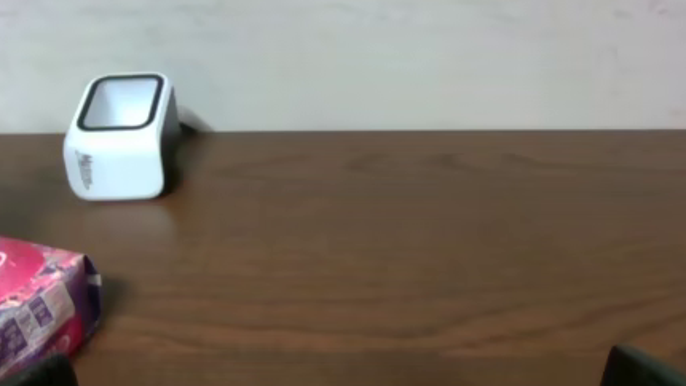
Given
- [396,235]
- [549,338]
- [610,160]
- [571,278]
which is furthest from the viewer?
[610,160]

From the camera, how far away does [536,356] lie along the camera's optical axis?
1.020ft

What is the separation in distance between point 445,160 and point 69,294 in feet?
1.237

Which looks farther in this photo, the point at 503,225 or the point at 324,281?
the point at 503,225

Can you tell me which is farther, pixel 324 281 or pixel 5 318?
pixel 324 281

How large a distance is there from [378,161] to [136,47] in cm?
29.3

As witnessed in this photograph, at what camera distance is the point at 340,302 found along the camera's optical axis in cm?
35.7

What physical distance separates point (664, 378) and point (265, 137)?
0.554 meters

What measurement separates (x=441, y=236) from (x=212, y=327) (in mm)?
195

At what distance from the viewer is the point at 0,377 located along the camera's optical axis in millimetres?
255

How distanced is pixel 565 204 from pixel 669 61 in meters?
0.233

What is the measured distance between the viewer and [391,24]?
54.6 cm

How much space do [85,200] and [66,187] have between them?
1.67 inches

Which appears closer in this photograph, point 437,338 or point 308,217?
point 437,338

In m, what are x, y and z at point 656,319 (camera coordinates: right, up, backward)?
(0.205, -0.083, -0.337)

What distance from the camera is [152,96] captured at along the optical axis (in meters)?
0.495

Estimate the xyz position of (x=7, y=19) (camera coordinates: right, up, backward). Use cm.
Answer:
(-36.4, 18.7, -55.4)

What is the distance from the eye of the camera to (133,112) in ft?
1.601

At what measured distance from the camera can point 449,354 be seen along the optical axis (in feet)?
1.027

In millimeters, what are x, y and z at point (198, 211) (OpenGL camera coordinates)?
(-131, -17, -467)

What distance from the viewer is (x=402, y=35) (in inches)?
21.72

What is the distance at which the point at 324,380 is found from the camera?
0.975ft

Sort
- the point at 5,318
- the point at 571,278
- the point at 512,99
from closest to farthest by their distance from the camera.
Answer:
the point at 5,318, the point at 571,278, the point at 512,99
